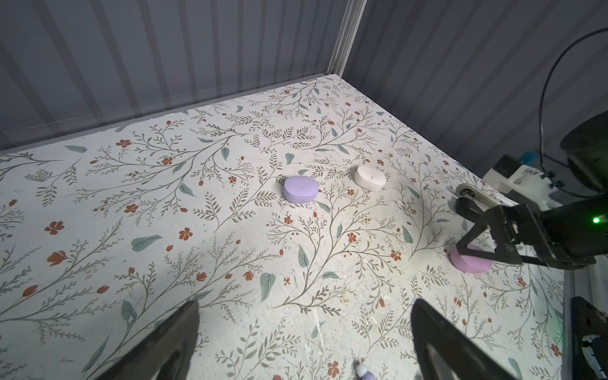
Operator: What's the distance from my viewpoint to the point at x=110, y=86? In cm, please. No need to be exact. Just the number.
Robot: 36
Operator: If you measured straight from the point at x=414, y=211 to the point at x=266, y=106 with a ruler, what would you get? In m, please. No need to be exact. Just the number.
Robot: 0.39
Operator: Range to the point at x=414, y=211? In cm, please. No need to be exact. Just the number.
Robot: 41
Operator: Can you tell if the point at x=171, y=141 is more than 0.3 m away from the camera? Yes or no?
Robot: yes
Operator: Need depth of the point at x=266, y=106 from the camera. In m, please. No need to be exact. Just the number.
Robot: 0.50
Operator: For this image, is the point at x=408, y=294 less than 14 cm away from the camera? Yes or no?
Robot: no
